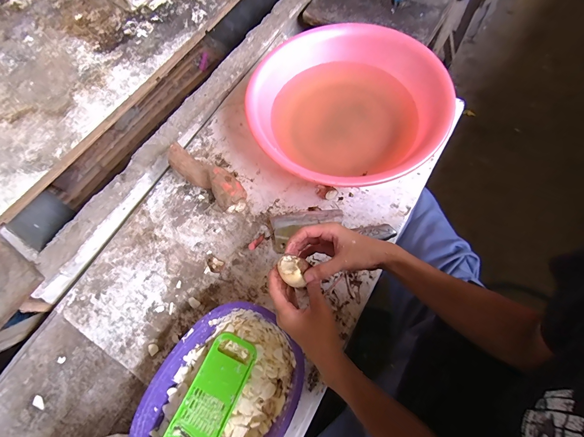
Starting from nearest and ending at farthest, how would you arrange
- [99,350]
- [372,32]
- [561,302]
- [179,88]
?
[561,302]
[99,350]
[372,32]
[179,88]

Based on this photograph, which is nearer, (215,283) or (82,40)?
(215,283)

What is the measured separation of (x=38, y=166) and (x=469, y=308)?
904mm

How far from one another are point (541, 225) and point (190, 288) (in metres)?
1.402

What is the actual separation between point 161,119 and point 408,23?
4.064ft

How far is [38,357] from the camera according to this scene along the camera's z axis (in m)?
0.561

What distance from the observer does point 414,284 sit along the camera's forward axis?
1.329 feet

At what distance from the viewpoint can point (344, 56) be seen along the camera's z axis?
693mm

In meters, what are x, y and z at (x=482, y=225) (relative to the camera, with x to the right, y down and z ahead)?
(0.835, 0.032, 1.245)

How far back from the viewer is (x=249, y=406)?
1.537ft

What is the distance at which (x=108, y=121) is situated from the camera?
71.9 cm

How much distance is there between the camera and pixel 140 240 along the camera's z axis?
63.2 centimetres

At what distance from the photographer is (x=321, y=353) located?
1.232 feet

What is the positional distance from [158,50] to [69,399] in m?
0.845

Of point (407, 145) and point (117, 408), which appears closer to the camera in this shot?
point (117, 408)

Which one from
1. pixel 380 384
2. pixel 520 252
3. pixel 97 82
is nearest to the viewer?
pixel 380 384

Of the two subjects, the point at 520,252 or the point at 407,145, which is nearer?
the point at 407,145

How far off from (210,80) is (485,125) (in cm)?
129.6

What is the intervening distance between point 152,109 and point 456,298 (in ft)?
5.254

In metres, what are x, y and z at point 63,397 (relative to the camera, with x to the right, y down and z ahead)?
(-0.423, 0.333, 0.528)

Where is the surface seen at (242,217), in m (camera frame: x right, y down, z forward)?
(-0.111, -0.002, 0.633)

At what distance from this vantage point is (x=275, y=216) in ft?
2.039

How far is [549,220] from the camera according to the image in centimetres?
120.0
